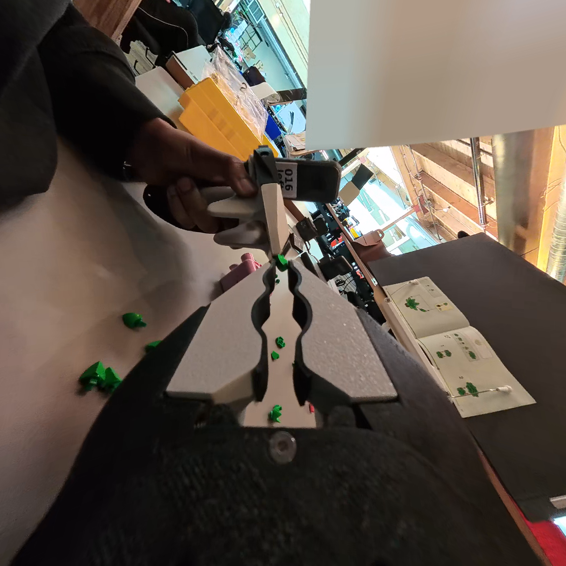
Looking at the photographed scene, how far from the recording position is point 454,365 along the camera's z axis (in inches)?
15.19

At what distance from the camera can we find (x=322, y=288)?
0.349 feet

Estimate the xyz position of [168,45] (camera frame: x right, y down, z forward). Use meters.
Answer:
(-0.801, -1.662, 1.662)

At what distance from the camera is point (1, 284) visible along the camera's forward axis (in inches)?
5.01

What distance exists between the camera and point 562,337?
377 millimetres

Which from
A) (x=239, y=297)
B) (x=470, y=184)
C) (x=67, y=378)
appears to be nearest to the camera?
(x=239, y=297)

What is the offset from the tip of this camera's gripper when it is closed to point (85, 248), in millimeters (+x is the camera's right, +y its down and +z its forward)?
(-147, -11, 23)

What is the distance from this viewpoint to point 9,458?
3.92 inches

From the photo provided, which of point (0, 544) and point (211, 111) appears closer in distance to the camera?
point (0, 544)

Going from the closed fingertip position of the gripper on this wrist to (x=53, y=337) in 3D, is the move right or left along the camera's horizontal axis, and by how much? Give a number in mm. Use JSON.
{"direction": "left", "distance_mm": 128}

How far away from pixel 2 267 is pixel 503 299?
0.65 meters

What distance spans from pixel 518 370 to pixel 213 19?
4.65m

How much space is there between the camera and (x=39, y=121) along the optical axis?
16.9 cm

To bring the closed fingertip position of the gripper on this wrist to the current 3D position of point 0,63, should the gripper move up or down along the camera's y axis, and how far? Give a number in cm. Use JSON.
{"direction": "up", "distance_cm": 10.4}

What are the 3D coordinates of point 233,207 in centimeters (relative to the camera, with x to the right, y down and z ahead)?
(-3.7, -5.8, 18.1)

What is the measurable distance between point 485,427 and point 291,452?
1.400ft

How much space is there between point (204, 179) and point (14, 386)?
18.4 cm

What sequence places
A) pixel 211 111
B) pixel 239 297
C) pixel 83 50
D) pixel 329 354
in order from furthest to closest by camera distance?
pixel 211 111 > pixel 83 50 > pixel 239 297 > pixel 329 354

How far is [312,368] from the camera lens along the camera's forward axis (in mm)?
71

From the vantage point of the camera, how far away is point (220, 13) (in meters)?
3.07

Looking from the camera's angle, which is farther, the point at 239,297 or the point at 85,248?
the point at 85,248

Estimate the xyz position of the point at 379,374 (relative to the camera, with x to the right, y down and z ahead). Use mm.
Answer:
(28, 27, 69)

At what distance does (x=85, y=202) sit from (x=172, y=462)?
0.23 metres

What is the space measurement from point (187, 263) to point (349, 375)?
0.772 feet

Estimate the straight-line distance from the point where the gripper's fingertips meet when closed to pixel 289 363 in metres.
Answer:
0.21

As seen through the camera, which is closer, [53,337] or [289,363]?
[53,337]

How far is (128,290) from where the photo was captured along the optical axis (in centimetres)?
18.6
